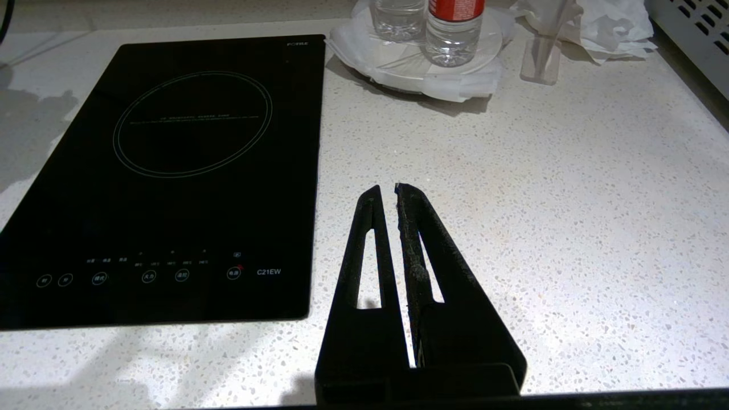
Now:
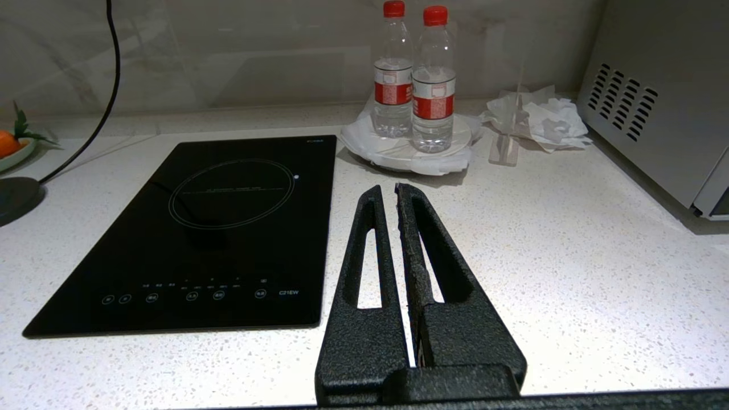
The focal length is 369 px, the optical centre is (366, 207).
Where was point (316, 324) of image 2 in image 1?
[305, 316]
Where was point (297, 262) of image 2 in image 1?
[278, 227]
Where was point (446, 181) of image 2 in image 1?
[466, 107]
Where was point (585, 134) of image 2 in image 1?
[650, 37]
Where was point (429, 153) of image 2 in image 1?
[446, 67]
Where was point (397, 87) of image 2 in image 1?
out of view
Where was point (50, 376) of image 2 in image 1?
out of view
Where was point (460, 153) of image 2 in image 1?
[487, 70]
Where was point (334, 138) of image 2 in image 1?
[321, 39]
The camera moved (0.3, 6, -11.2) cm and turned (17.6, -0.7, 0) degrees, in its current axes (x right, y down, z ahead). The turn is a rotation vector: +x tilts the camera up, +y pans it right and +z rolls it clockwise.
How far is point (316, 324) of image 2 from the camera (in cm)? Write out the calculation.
Match in image 1: (305, 316)
Lens distortion: small
Corrected for the turn = (305, 316) rotated by (-17.6, 0.7, 0) degrees = (300, 456)
Disparity in y = 456 - 324 = 132 px
Pixels from centre = 456 - 207 = 249 px
Depth = (focal length * move down - pixels from centre * move ahead) / disparity = (369 * 6 - 249 * (-11.2)) / 132 = (2214 - (-2788.8)) / 132 = 5002.8 / 132 = 37.9 cm
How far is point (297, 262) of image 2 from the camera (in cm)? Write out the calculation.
Match in image 1: (278, 227)
Lens distortion: small
Corrected for the turn = (278, 227) rotated by (-17.6, 0.7, 0) degrees = (277, 346)
Disparity in y = 346 - 262 = 84 px
Pixels from centre = 346 - 207 = 139 px
Depth = (focal length * move down - pixels from centre * move ahead) / disparity = (369 * 6 - 139 * (-11.2)) / 84 = (2214 - (-1556.8)) / 84 = 3770.8 / 84 = 44.9 cm
